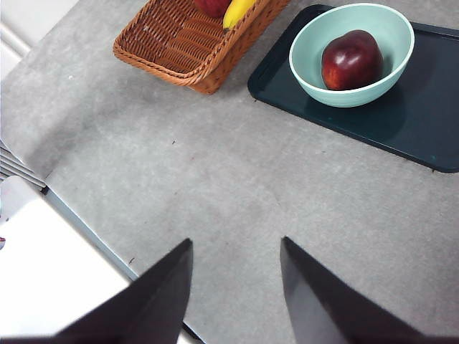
**need to line the fingers up with the plum, which way, left or right? Reply in plain English.**
Aligning the TCP with the plum requires a shift to the right.

**Along the direction of approach, how far does the plum lie ahead of the tips (cm)? Reply in plain English.**
Depth-wise, along the approach, the plum lies in front of the fingers by 23.9 centimeters.

**Given the wrist camera frame, should the end effector be moved up or down to point directly at the plum? Reply in plain English.**
Seen from the hand camera, aiming at the plum calls for a shift up.

